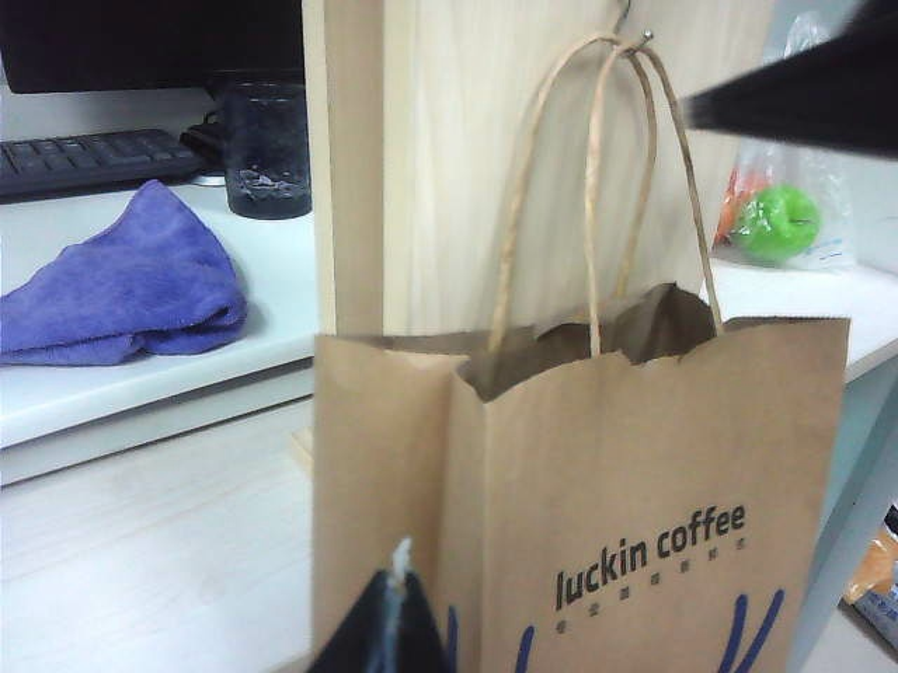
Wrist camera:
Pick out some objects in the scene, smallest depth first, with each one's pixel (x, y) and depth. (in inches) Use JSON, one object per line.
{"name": "blue cloth", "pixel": [157, 281], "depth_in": 13.8}
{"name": "dark glass cup", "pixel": [265, 152], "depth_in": 20.8}
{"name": "black monitor", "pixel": [45, 45], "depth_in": 21.1}
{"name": "black keyboard", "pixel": [58, 164], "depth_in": 21.8}
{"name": "green apple", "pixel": [779, 223], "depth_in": 26.3}
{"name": "clear plastic bag", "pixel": [785, 205], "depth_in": 26.3}

